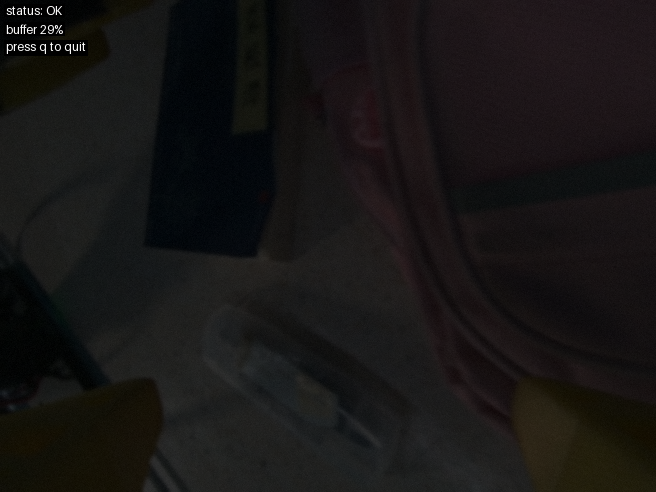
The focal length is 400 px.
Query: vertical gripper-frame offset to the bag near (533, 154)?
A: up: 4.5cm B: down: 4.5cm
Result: A
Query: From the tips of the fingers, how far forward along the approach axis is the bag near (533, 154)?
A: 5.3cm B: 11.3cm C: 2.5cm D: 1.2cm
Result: A
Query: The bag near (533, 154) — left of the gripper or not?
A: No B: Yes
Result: A
